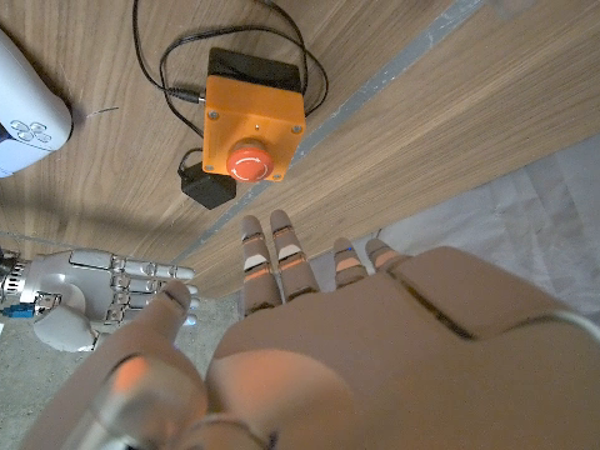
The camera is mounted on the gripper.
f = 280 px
> From where the camera stands, is the orange box at (253, 119) or point (20, 371) closer?
the orange box at (253, 119)
> distance camera point (385, 239)
531 mm
> Judging from the image, how far is the orange box at (253, 119) from point (445, 113)?
216 mm
